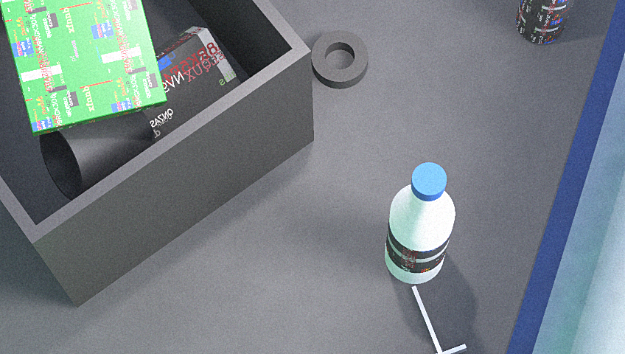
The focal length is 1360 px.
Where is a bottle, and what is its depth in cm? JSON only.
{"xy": [419, 226], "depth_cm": 122.9}
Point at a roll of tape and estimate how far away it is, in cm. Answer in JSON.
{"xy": [340, 43], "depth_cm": 145.3}
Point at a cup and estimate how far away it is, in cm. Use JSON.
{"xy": [93, 150], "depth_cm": 126.8}
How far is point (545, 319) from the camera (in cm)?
210.7
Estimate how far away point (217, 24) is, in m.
1.434
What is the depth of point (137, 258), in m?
1.371
